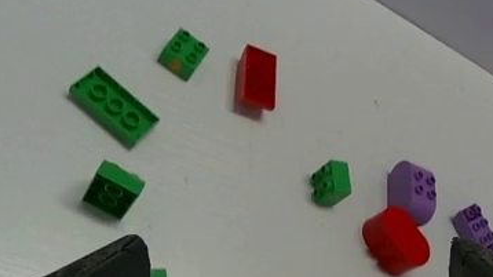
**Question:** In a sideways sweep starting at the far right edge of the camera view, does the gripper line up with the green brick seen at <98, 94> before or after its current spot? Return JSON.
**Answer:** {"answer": "after"}

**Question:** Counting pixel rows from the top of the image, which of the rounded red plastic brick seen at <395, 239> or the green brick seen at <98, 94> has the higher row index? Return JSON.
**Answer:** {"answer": "the rounded red plastic brick"}

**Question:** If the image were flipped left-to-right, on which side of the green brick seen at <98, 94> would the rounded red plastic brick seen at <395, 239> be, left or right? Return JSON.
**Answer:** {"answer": "left"}

